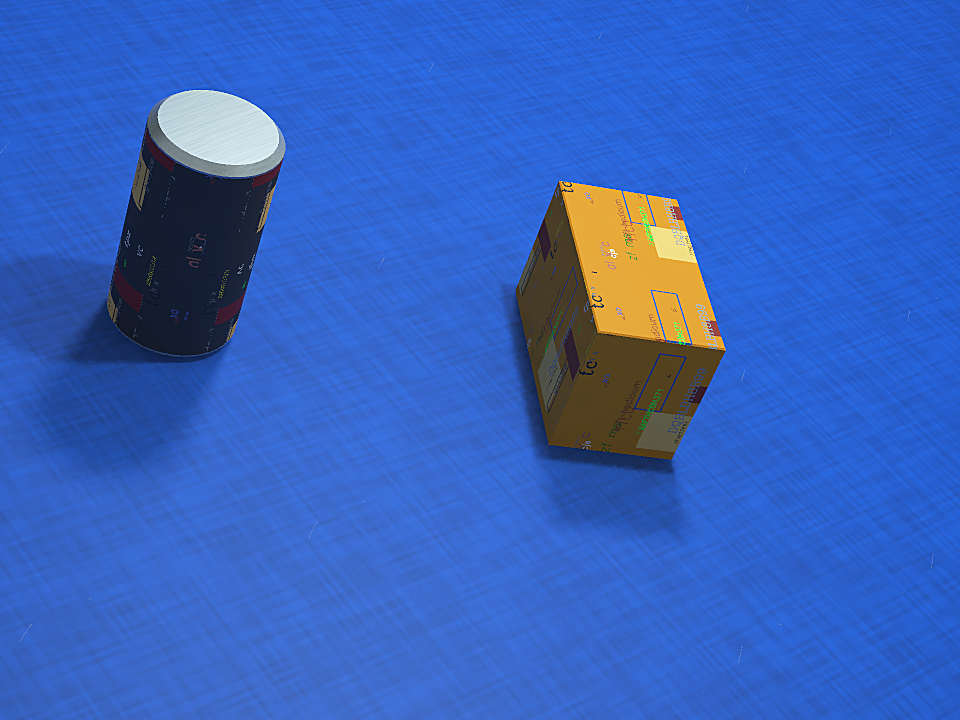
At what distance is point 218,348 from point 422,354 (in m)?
0.11

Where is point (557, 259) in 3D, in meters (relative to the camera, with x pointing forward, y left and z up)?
(1.039, -0.041, 0.053)

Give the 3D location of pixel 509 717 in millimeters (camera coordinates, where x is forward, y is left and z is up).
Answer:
(872, -13, -159)

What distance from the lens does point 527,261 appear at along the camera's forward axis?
1.09m

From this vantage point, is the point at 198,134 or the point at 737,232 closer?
the point at 198,134

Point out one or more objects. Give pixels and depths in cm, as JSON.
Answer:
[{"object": "box", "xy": [617, 322], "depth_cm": 97.4}]

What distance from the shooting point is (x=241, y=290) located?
973mm

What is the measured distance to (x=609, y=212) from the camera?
1.04 metres

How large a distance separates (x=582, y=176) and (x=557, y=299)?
0.651 ft

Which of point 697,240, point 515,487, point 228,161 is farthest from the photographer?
point 697,240

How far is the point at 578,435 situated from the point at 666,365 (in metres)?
0.06

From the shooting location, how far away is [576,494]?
993mm

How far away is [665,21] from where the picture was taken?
1387mm

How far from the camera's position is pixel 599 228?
103.0 centimetres

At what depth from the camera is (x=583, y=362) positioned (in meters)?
0.98

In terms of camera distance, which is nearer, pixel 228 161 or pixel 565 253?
pixel 228 161

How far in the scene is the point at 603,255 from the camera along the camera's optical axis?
1.01 metres

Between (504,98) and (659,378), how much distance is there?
1.054 ft
